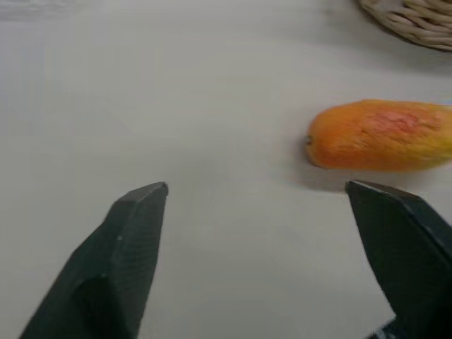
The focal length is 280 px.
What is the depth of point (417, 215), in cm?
6.5
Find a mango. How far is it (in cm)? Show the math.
Position in the image: (383, 135)
Opposite edges: (377, 170), (381, 100)
Size in the image = sqrt((381 - 377)**2 + (170 - 100)**2) = 70 px
Real size ~ 4.3 cm
Distance = focal length * real size / size in the image = 280 * 4.3 / 70 = 17.2 cm
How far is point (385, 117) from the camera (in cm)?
16.3
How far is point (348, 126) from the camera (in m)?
0.17
